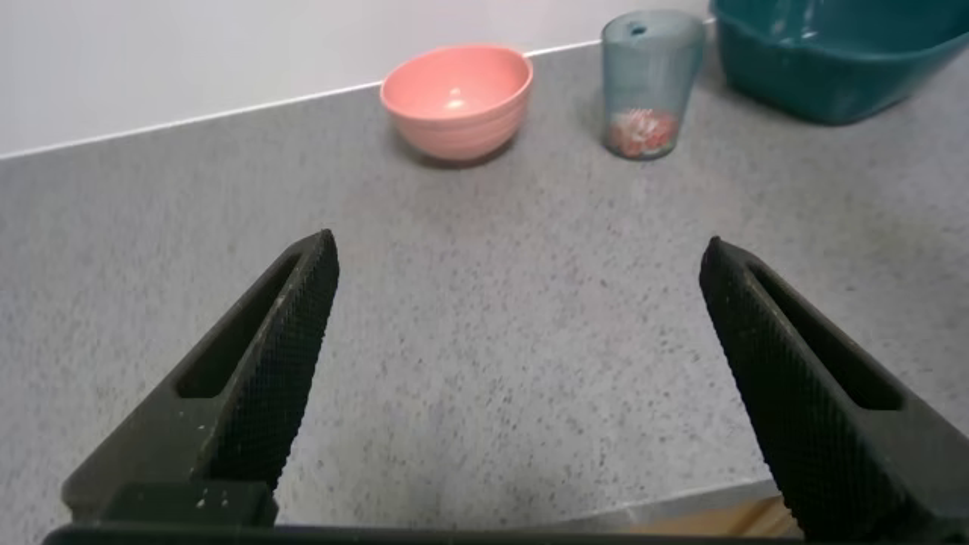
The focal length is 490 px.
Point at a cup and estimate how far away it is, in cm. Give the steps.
Pixel: (653, 87)
Endpoints: (603, 84), (692, 84)
Span in pixels = 692 - 603 = 89 px
Real span ≈ 7.4 cm
Distance from the camera = focal length · real span / span in pixels = 490 · 7.4 / 89 = 40.7 cm
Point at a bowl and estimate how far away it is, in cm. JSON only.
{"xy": [456, 100], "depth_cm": 53.2}
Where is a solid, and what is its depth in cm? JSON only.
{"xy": [644, 132], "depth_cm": 43.7}
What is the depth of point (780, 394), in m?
0.087
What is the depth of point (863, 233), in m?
0.368
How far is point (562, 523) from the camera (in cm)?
26.1
